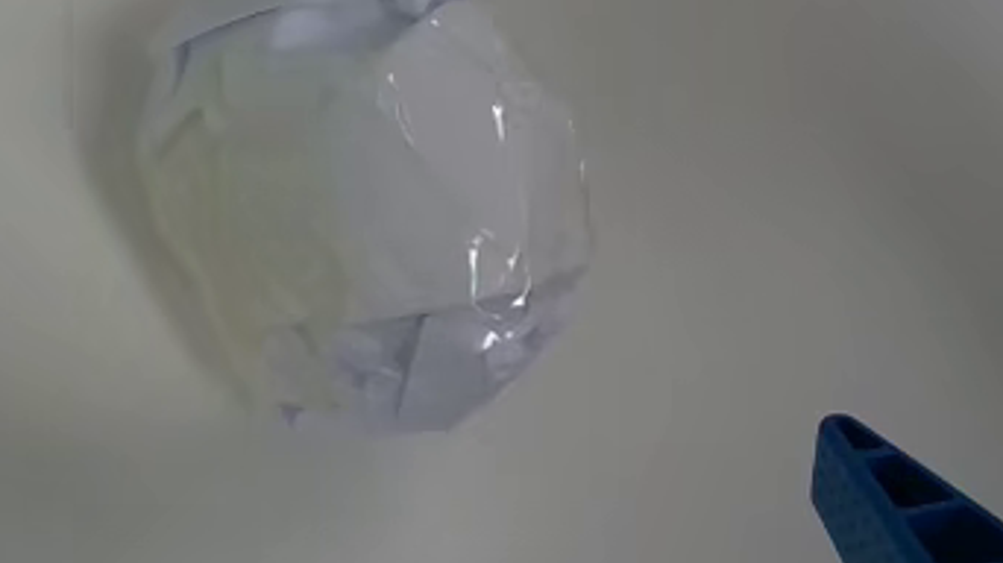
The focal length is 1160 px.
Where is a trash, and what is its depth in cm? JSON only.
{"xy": [365, 203], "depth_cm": 16.2}
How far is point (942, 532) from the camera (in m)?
0.116
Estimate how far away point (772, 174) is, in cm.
26.9
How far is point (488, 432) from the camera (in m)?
0.231
